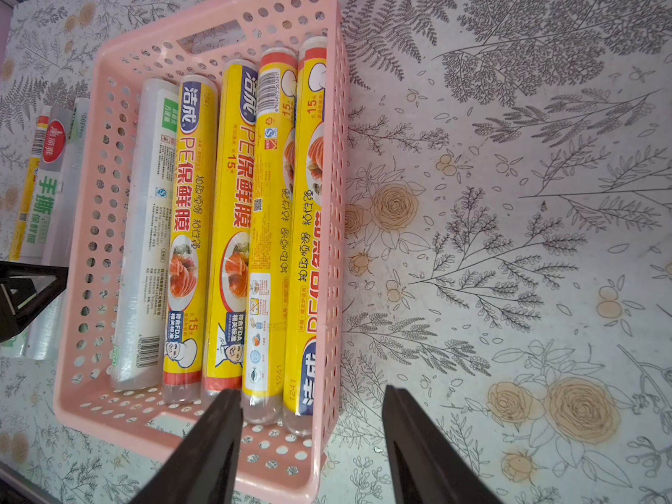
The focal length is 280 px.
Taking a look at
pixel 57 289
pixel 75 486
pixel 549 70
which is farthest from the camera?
pixel 75 486

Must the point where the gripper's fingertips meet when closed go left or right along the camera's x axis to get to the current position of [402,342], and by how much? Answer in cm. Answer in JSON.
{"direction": "right", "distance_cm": 6.2}

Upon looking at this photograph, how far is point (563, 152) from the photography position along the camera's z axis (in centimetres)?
22.6

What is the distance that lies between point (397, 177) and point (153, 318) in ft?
0.892

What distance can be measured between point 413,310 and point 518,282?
0.077 metres

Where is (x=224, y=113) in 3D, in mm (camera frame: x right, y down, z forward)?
(-107, -122, 257)

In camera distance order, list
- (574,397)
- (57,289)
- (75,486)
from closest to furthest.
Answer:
(574,397) → (57,289) → (75,486)

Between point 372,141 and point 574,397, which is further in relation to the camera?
point 372,141

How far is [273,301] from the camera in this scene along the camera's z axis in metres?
0.236

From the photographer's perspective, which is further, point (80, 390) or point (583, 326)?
point (80, 390)

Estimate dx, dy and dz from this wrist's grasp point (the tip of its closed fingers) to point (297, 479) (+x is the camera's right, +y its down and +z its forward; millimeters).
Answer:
(-17, 90, 91)

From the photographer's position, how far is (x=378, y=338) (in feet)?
0.807

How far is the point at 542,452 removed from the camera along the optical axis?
0.692 ft

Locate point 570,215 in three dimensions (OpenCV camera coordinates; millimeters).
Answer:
(167, -25, 221)

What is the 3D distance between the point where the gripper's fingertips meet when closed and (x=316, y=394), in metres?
0.087

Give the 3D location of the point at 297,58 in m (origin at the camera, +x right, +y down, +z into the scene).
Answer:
(-0.037, -0.167, 0.257)

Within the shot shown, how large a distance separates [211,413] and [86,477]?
1.370 ft

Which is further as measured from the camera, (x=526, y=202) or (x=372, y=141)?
(x=372, y=141)

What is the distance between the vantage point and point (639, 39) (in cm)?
22.1

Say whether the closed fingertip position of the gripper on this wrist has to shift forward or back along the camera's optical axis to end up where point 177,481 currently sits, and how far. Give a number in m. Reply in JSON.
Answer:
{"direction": "back", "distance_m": 0.040}

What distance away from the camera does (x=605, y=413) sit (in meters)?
0.205

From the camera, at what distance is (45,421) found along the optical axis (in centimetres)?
34.6

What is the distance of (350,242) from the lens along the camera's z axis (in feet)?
0.854

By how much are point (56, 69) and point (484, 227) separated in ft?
2.189

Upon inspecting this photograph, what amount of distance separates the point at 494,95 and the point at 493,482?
27.4 cm

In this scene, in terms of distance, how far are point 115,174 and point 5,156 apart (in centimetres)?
38.4

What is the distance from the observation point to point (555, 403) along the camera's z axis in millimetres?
212
